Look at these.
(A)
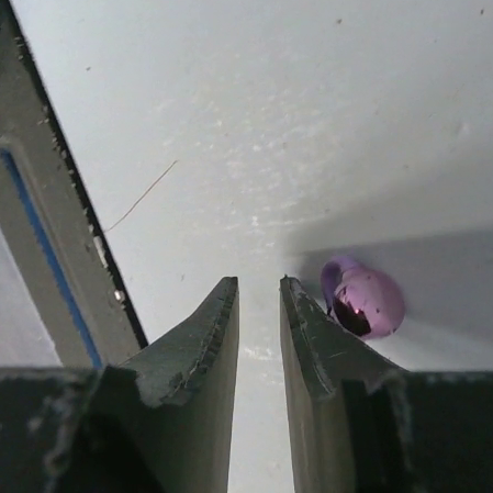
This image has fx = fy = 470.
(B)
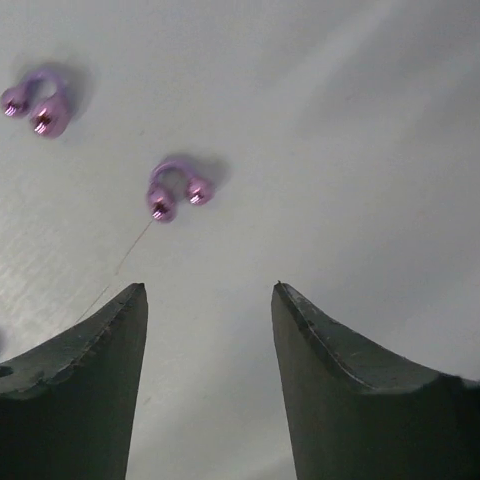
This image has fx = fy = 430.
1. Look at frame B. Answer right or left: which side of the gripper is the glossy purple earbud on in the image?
left
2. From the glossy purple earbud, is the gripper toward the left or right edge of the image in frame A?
left
